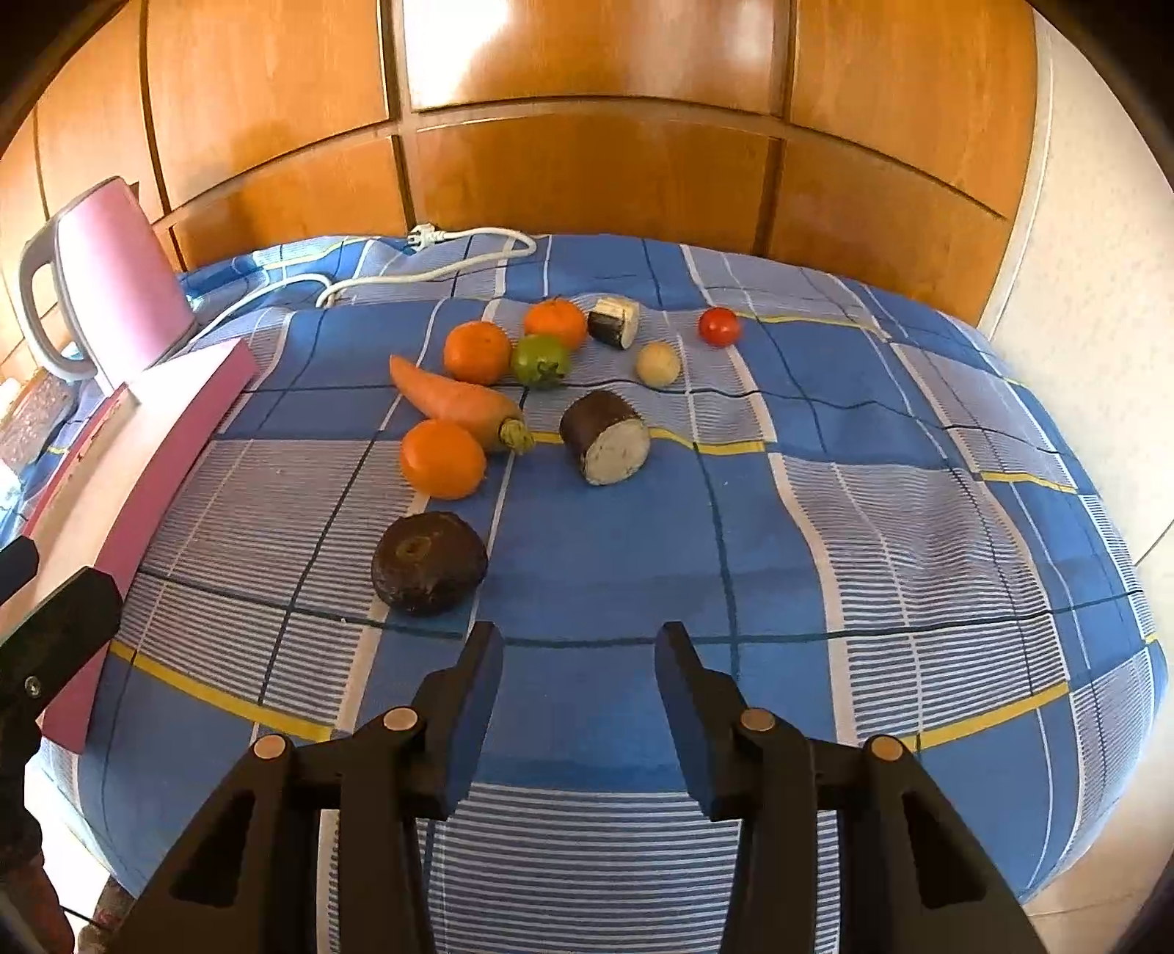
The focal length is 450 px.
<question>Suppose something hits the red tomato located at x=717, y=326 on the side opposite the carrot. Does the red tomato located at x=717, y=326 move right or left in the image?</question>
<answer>left</answer>
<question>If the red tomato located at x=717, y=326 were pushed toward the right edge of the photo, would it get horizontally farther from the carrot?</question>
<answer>yes</answer>
